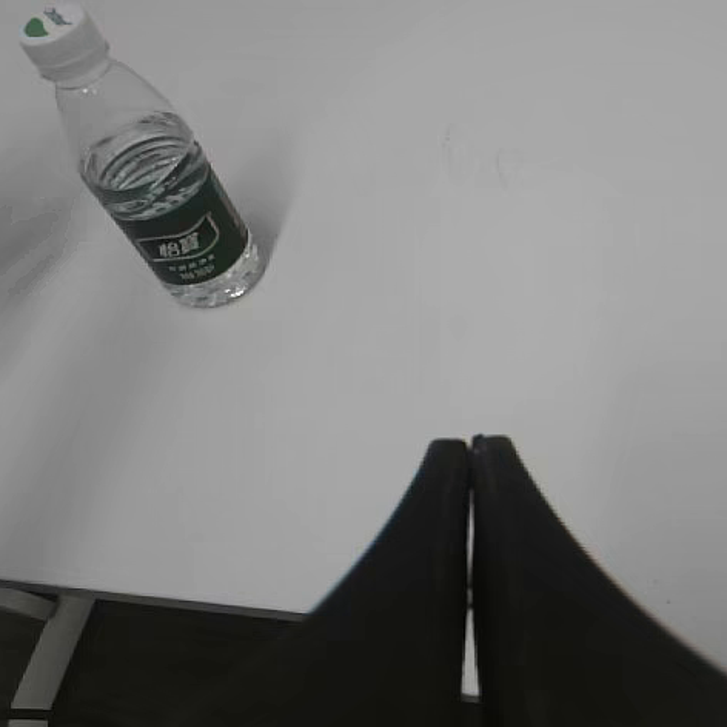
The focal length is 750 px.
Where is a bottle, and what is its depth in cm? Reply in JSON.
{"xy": [144, 165], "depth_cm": 35.2}
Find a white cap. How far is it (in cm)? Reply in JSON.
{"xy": [62, 39], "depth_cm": 30.8}
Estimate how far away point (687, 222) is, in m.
0.441
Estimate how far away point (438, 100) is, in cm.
53.8
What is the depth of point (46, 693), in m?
1.130
